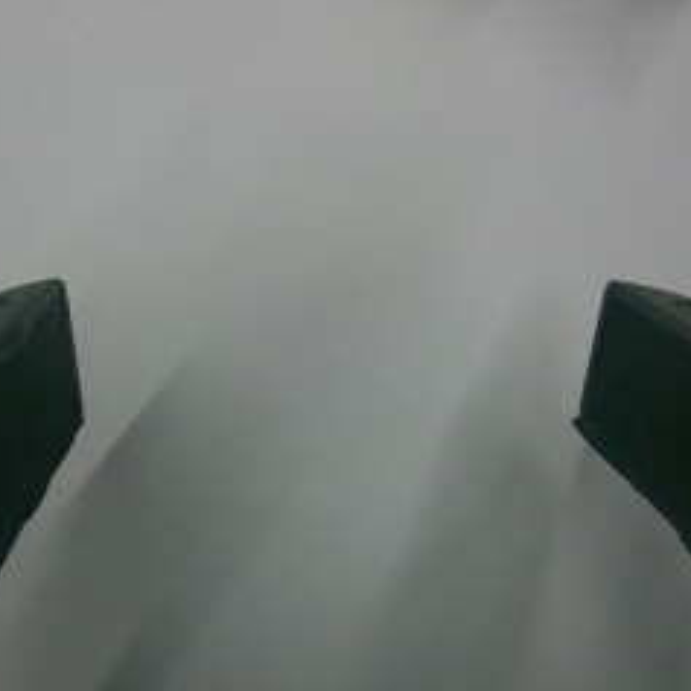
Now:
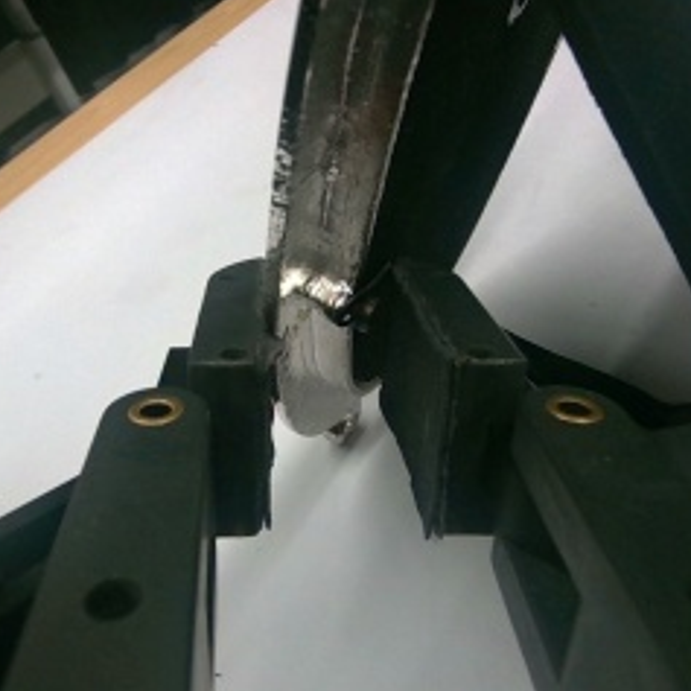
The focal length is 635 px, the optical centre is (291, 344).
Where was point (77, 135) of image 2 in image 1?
out of view
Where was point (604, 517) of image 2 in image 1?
on the gripper
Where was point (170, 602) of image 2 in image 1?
on the gripper
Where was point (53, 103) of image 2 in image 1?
out of view
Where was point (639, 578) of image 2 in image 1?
on the gripper
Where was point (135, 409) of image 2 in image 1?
on the gripper
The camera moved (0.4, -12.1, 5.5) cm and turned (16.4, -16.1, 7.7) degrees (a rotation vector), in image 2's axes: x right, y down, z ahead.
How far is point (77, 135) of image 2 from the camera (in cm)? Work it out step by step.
Same point in image 1: out of view, so can't triangulate
Depth: about 42.5 cm
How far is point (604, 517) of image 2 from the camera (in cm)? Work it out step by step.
Same point in image 1: it moves with the camera, so can't triangulate
Depth: about 5.8 cm
